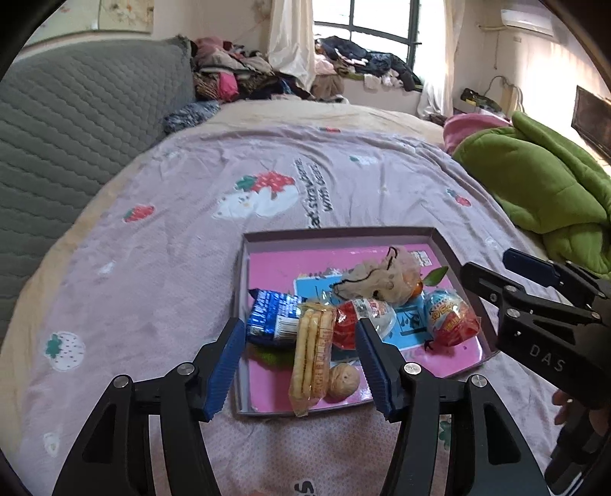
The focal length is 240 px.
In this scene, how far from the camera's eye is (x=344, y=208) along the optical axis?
0.407m

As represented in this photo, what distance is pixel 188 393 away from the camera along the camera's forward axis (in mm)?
64

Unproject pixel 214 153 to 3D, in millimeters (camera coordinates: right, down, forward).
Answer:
(-231, -285, 544)

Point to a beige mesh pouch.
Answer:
(382,279)

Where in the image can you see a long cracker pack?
(311, 355)

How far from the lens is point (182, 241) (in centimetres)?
33.2

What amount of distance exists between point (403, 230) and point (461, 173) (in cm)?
40.7

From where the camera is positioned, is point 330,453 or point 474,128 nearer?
point 330,453

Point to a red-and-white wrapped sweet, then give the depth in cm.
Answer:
[346,323], 21.0 cm

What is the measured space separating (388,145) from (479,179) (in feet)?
1.027

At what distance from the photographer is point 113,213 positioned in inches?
14.78

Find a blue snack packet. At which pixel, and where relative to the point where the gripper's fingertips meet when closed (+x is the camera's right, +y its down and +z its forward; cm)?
(271,317), offset (-2.7, 1.6, 8.1)

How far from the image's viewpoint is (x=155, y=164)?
0.516 metres

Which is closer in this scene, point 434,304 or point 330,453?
point 330,453

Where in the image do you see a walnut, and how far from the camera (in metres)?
(344, 382), 0.188 metres

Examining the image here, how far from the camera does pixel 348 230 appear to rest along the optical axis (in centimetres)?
32.7

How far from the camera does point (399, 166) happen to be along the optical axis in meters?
0.536

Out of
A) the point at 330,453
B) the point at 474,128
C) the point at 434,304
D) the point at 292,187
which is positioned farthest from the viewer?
the point at 474,128

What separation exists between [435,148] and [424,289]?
63.0cm

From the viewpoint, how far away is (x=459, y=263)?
0.287 metres

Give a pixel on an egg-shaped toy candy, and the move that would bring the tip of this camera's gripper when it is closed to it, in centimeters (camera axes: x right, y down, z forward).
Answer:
(449, 317), offset (15.7, 2.4, 8.1)

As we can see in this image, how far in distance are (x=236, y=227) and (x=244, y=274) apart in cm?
10.3

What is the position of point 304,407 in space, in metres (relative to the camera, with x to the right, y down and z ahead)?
(0.002, 0.118, 0.165)
